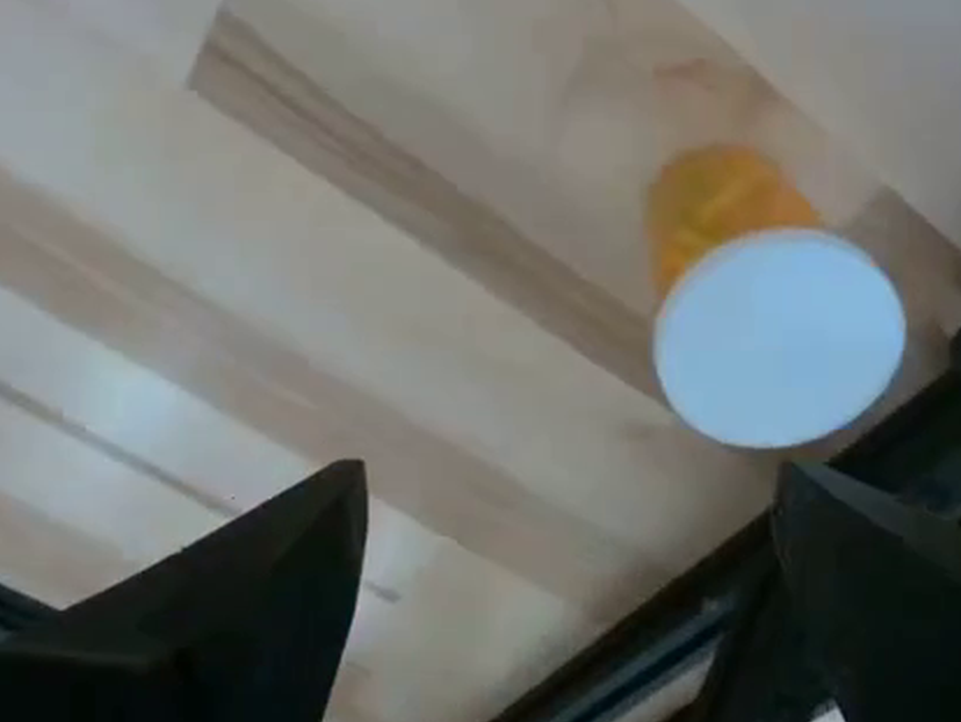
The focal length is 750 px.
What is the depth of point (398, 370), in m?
0.23
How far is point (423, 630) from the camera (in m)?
0.30
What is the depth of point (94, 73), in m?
0.19
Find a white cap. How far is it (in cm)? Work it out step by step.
Pixel: (781, 326)
Edges: (666, 394), (890, 282)
Size in the image = sqrt((890 - 666)^2 + (394 - 282)^2) = 250 px
Physical size ≈ 4.6 cm
Distance from the camera = focal length * physical size / size in the image = 750 * 4.6 / 250 = 13.8 cm
